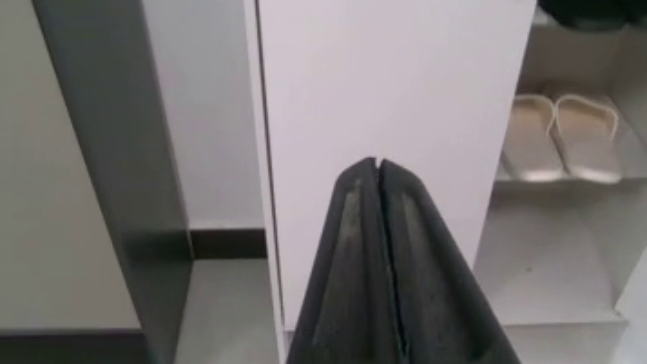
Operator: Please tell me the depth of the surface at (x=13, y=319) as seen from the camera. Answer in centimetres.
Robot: Maybe 78.8 cm.
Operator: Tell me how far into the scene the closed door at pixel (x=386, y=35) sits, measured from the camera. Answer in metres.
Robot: Maybe 0.544 m.
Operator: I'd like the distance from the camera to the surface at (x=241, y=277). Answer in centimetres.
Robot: Somewhere near 105.6 cm.
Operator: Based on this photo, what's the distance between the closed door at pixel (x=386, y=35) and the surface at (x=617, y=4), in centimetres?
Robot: Close to 24.4 cm.
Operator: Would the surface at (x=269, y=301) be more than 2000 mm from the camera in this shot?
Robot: no
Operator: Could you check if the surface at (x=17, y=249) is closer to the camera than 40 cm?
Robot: no
